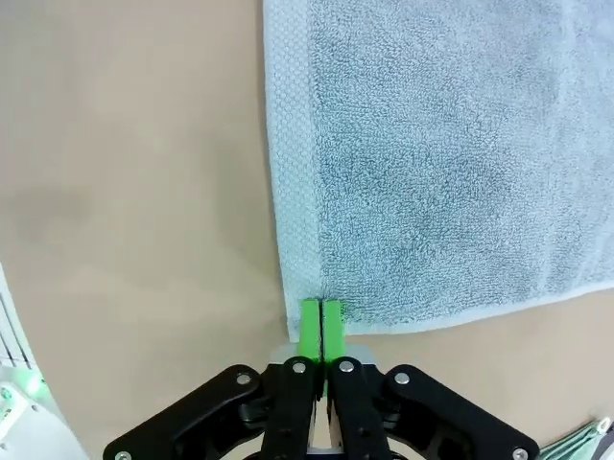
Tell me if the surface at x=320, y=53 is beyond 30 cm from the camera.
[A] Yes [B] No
B
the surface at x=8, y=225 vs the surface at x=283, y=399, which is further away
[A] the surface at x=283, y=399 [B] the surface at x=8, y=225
B
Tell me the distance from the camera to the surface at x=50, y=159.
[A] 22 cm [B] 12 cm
B
